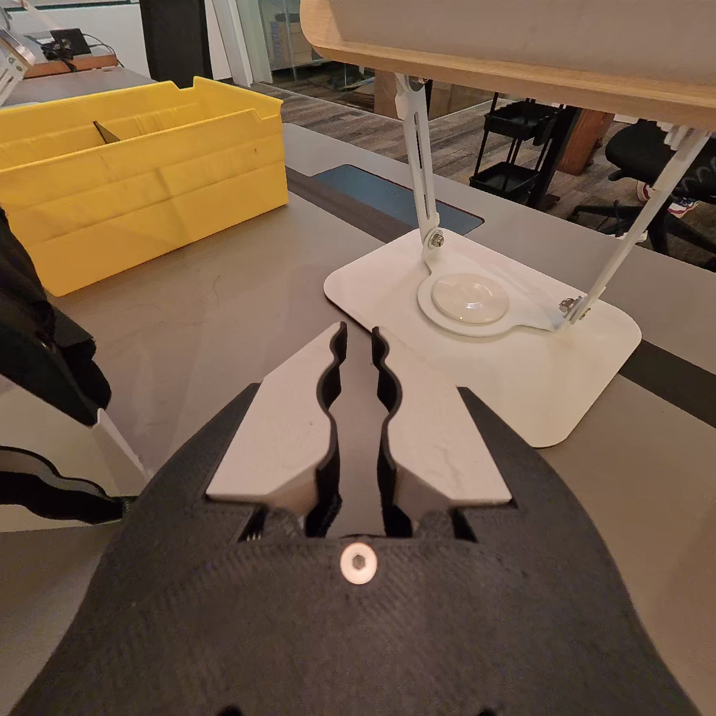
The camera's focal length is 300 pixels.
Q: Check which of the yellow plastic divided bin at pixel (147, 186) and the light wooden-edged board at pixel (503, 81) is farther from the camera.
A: The yellow plastic divided bin
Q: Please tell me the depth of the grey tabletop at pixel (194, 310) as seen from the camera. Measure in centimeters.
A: 26.9 cm
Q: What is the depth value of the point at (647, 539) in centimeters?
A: 15.0 cm
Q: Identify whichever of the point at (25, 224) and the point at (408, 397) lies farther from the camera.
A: The point at (25, 224)
